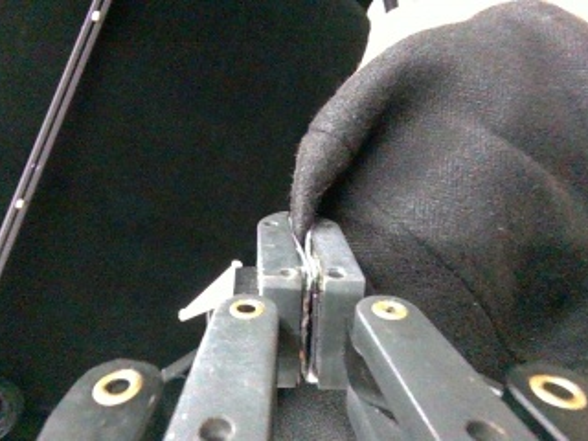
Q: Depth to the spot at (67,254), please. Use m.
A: It's about 1.111 m away.
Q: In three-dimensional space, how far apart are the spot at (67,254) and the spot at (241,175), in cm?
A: My estimate is 58.1 cm.
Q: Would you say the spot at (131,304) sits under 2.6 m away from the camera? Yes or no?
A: Yes.
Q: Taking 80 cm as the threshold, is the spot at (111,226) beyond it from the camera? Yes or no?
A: Yes.
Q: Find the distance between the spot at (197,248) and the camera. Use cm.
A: About 129.7 cm.
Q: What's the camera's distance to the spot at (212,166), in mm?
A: About 1252 mm from the camera.
